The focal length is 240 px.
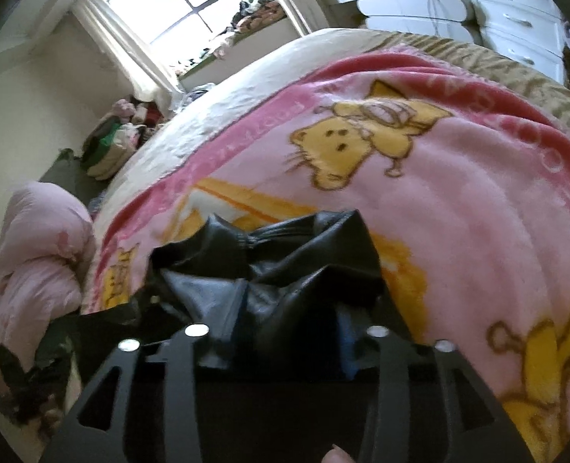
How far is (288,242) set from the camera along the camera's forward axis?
0.210 m

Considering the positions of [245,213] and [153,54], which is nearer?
[245,213]

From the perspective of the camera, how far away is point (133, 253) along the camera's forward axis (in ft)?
1.447

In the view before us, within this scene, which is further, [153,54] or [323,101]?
[153,54]

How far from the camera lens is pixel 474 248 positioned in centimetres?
13.1

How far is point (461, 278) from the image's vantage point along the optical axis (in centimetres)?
12.8

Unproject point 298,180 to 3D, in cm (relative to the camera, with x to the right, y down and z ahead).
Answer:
(1.7, -6.2, 27.8)

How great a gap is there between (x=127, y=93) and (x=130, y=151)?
0.949 metres

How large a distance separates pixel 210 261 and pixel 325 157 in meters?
0.184

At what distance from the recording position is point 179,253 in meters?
0.290

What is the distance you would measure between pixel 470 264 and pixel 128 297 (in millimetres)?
494

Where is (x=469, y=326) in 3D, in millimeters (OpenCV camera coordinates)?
(122, 64, 109)

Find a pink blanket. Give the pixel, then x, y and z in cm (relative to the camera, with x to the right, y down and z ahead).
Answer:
(461, 214), at (14.2, -1.3, 14.9)

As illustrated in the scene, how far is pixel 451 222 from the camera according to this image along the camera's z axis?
0.151 meters

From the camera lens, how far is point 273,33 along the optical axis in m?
1.798

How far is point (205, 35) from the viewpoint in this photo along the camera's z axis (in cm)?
185.4

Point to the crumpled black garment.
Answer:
[274, 260]

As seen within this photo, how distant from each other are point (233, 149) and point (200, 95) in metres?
2.006

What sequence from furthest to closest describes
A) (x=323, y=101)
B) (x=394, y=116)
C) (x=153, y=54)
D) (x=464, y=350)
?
(x=153, y=54) → (x=323, y=101) → (x=394, y=116) → (x=464, y=350)
